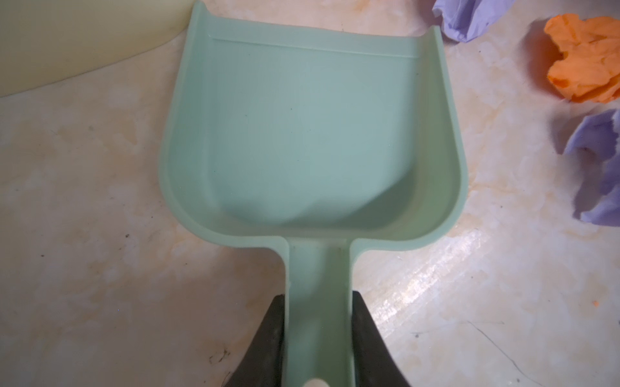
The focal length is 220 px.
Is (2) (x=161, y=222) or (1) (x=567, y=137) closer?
(2) (x=161, y=222)

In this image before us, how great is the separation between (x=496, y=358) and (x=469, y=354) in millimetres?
16

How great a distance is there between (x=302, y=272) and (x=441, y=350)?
0.335ft

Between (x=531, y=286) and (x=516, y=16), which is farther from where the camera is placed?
(x=516, y=16)

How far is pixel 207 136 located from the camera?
0.119 meters

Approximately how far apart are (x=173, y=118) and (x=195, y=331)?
0.100 meters

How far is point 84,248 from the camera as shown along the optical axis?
0.360 ft

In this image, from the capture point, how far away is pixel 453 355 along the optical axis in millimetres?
120

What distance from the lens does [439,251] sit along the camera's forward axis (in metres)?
0.127

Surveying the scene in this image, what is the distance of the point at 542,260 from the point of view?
133 mm

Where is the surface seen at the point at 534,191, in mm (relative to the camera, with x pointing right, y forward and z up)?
(142, 138, -4)

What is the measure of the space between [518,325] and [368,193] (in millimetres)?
113

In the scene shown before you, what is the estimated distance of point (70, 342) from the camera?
0.104m

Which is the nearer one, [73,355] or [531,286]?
[73,355]

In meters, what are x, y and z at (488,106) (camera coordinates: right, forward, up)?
(0.116, 0.143, 0.049)

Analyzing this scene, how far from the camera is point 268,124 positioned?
0.123 meters

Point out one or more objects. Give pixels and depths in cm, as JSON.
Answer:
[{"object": "dustpan", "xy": [312, 134], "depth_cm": 12.5}]

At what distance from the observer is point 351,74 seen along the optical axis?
0.435ft
